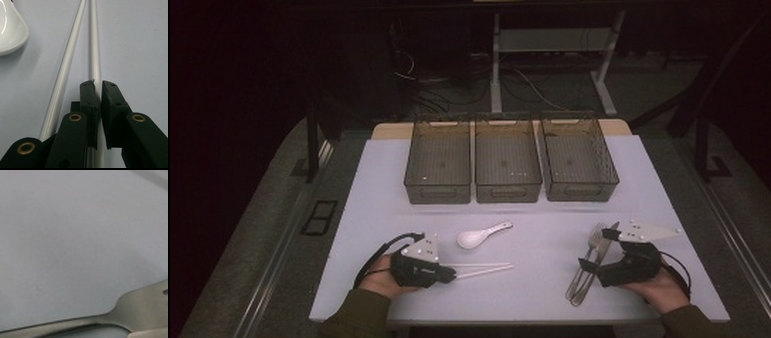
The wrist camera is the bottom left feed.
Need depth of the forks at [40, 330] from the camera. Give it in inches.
5.3 inches
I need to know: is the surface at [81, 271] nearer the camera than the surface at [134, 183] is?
Yes
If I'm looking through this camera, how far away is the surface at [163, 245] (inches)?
6.6 inches
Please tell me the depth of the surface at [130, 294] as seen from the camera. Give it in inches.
5.9 inches
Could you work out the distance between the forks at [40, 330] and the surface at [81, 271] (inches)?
1.5 inches
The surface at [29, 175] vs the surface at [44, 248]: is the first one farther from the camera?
Yes
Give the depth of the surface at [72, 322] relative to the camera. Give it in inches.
5.4 inches
